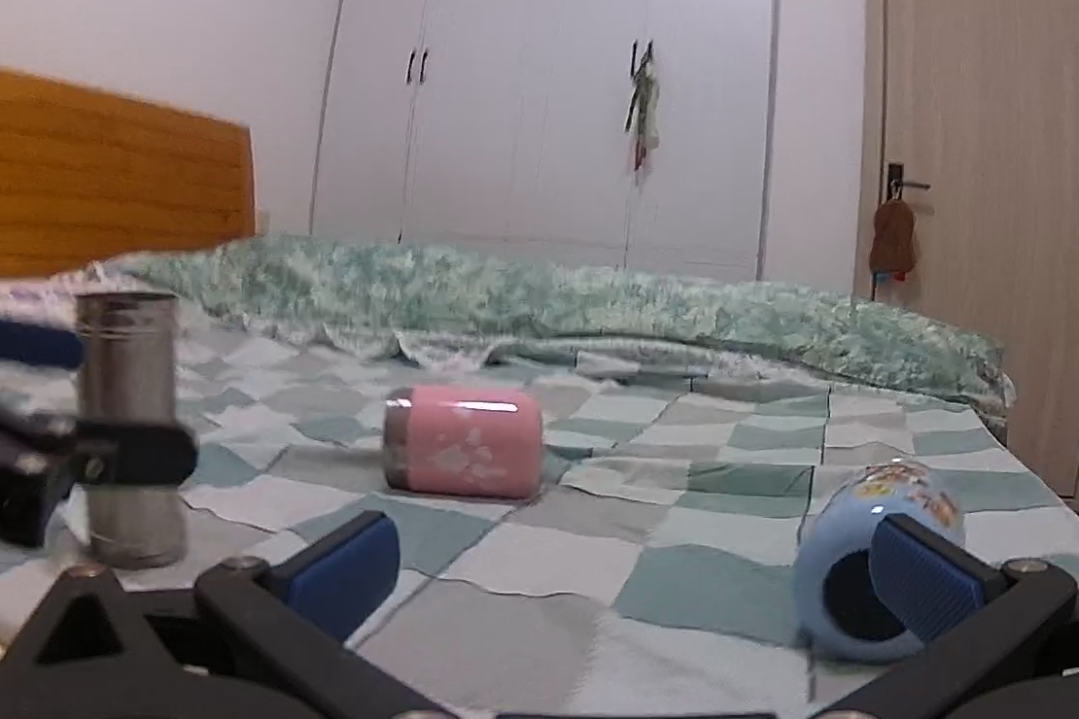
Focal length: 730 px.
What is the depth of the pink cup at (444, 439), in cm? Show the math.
Physical span ~ 11.6 cm
Edges: (384, 436), (541, 445)
Span in pixels = sqrt((541 - 384)**2 + (445 - 436)**2) = 157 px
Depth = focal length * physical span / span in pixels = 730 * 11.6 / 157 = 53.9 cm
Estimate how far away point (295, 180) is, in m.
2.447
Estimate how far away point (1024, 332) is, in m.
2.083
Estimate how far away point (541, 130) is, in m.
2.358
